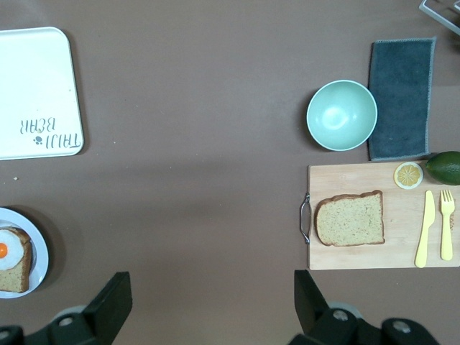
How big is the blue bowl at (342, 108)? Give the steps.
Actual span ≈ 13.5 cm
Edge pixels: (341, 80), (341, 150)
Span in pixels = 150 − 80 = 70 px
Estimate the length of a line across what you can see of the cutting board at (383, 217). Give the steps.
Actual span ≈ 23.6 cm
Edge pixels: (383, 163), (384, 268)
Span in pixels = √((384 − 383)² + (268 − 163)²) = 105 px
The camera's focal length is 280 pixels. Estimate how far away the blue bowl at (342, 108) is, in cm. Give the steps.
Depth = focal length × actual span ÷ span in pixels = 280 × 13.5 ÷ 70 = 54.0 cm
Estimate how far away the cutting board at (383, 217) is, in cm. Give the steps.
Depth = focal length × actual span ÷ span in pixels = 280 × 23.6 ÷ 105 = 62.9 cm
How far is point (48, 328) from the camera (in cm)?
10.1
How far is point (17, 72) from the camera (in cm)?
59.6
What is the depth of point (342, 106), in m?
0.564
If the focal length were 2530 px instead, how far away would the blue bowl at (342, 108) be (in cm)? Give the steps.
Depth = focal length × actual span ÷ span in pixels = 2530 × 13.5 ÷ 70 = 487.9 cm
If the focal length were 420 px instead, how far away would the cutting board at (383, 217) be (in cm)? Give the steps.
Depth = focal length × actual span ÷ span in pixels = 420 × 23.6 ÷ 105 = 94.4 cm
